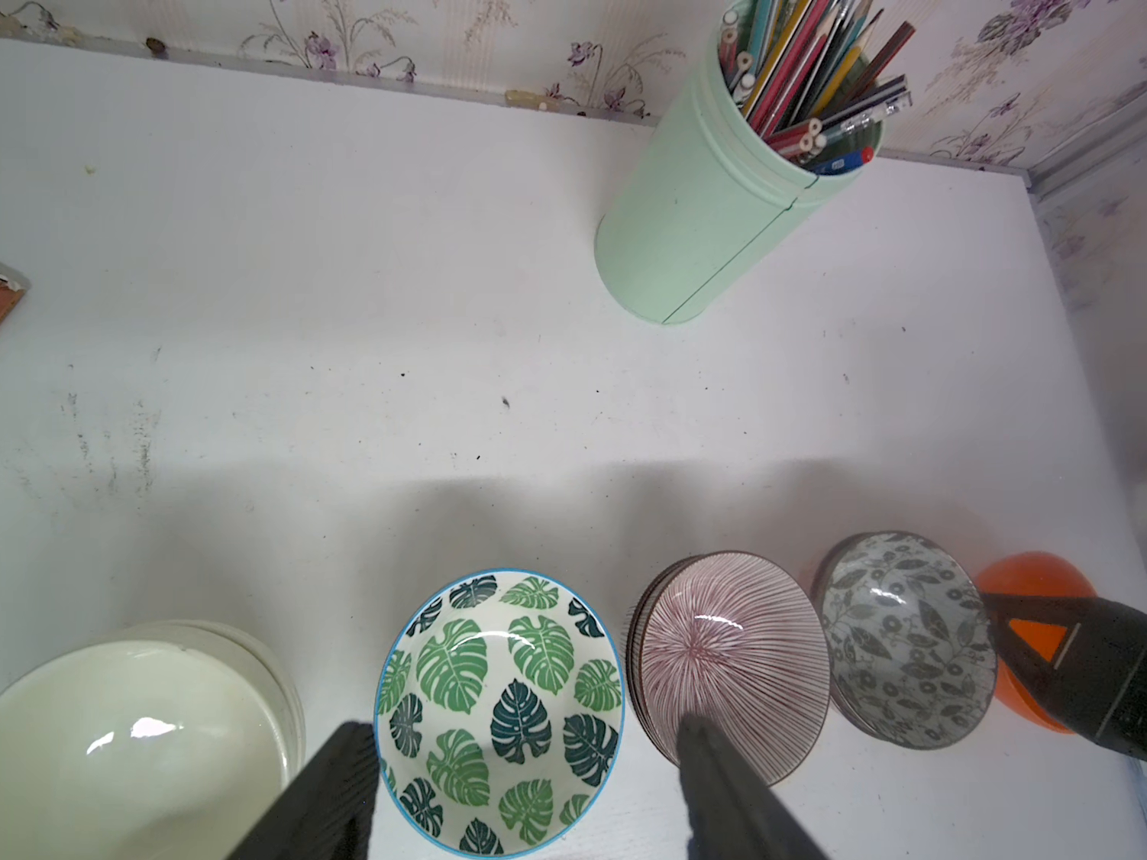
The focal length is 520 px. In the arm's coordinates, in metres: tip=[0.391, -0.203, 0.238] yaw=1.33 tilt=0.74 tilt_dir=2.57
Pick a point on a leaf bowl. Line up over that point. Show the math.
Leaf bowl: pixel (495, 659)
Going straight down, the gripper lands at: (431, 637)
Offset right in the picture: about 0.039 m
Offset up in the picture: about -0.014 m
Picture right, in the arm's axes = (cos(yaw), sin(yaw)) = (cos(1.33), sin(1.33)) = (0.238, 0.971)
Picture up, in the arm's axes = (-sin(yaw), cos(yaw)) = (-0.971, 0.238)
Move = offset right * picture right + offset up * picture up = 0.039 * (0.238, 0.971) + (-0.014) * (-0.971, 0.238) = (0.023, 0.035) m
Goal = tip + move = (0.391, -0.203) + (0.023, 0.035) = (0.414, -0.168) m
Distance to move = sqrt(0.023^2 + 0.035^2) = 0.042 m
Lined up to begin with (within 0.02 m)? 0.042 >= 0.02, so no
